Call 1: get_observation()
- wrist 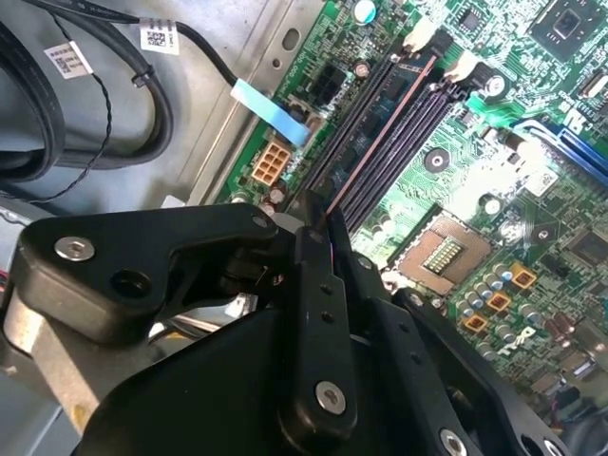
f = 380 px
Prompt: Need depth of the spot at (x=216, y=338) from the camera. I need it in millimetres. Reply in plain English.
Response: The distance between the camera and the spot at (x=216, y=338) comes out to 75 mm.

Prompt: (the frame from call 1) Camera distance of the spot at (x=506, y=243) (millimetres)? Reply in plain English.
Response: The estimated depth of the spot at (x=506, y=243) from the camera is 198 mm.

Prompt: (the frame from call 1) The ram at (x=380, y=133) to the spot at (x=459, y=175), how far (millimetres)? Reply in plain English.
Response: The spot at (x=459, y=175) lies at a distance from the ram at (x=380, y=133) of about 47 mm.

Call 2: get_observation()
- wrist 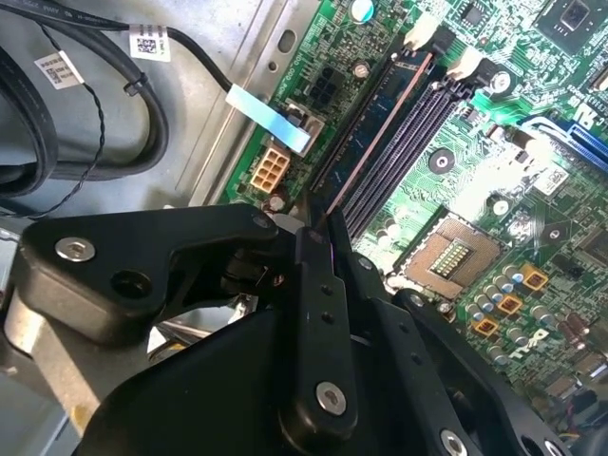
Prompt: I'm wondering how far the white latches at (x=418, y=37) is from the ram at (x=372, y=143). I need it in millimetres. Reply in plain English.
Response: As the crow flies, the ram at (x=372, y=143) to the white latches at (x=418, y=37) is 43 mm.

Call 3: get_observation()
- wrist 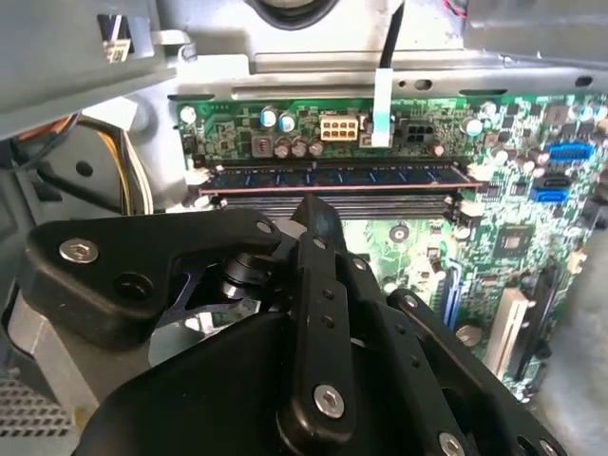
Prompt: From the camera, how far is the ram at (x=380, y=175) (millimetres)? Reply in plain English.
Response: The distance between the camera and the ram at (x=380, y=175) comes out to 189 mm.

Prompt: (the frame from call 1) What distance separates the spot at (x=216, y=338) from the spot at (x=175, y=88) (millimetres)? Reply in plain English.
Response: The distance separating the spot at (x=216, y=338) and the spot at (x=175, y=88) is roughly 137 mm.

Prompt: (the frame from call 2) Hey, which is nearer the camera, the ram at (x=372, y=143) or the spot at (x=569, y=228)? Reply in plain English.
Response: Comparing how far the ram at (x=372, y=143) and the spot at (x=569, y=228) are from the camera, the nearer is the ram at (x=372, y=143).

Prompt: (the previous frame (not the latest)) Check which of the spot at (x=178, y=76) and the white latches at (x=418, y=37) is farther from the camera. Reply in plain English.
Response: As for the spot at (x=178, y=76) and the white latches at (x=418, y=37), the farther away is the spot at (x=178, y=76).

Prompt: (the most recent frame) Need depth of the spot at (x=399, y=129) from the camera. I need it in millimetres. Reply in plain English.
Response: The distance between the lens and the spot at (x=399, y=129) is 198 mm.

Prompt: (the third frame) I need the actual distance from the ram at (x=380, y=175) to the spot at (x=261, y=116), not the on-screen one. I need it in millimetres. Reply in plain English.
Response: From the ram at (x=380, y=175) to the spot at (x=261, y=116) it is 67 mm.

